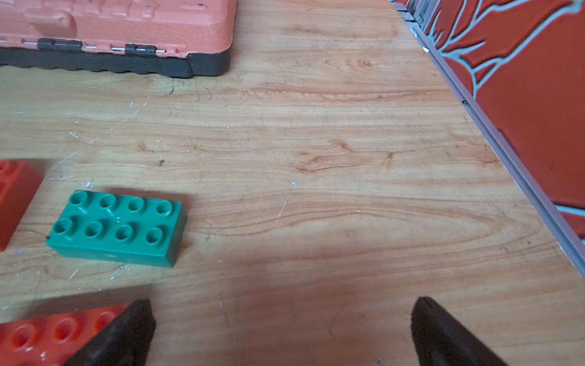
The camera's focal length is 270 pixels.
**Tell me: the surface at (98, 79) or the surface at (133, 274), which is nearer the camera?**
The surface at (133, 274)

**Tell me: the surface at (515, 73) or the surface at (7, 194), which is nearer the camera?**
The surface at (7, 194)

**Tell me: the surface at (224, 268) or the surface at (248, 196), which is nearer the camera?**
The surface at (224, 268)

**Depth estimate for the surface at (537, 319), please. Measure in cm.**
Around 17.4 cm

**Estimate, in the real 3D scene, the distance from the surface at (248, 196) to the surface at (515, 73). Measure in cm.**
Around 33.1 cm

